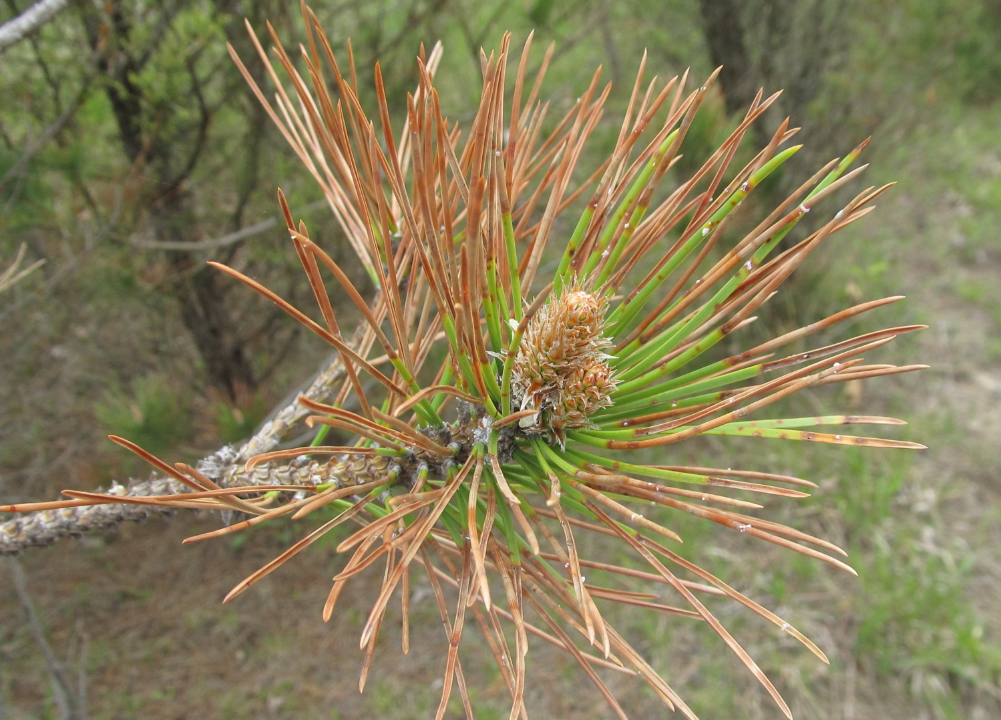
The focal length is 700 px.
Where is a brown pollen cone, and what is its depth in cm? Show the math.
Pixel: (563, 365)
Endpoints: (549, 439), (579, 286)
Span in pixels = sqrt((579 - 549)**2 + (439 - 286)**2) = 156 px
True span ~ 3.2 cm
Depth = focal length * true span / span in pixels = 700 * 3.2 / 156 = 14.4 cm
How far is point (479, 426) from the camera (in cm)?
15.1
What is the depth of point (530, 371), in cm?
14.7
